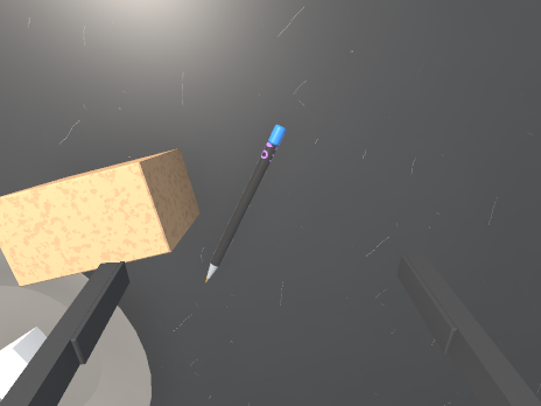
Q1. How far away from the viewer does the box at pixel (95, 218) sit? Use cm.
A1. around 16.8 cm

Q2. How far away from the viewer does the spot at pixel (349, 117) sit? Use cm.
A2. around 22.8 cm

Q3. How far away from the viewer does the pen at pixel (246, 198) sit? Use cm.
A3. around 23.5 cm

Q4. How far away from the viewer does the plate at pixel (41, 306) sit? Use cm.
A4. around 26.4 cm

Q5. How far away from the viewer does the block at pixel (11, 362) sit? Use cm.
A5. around 24.7 cm

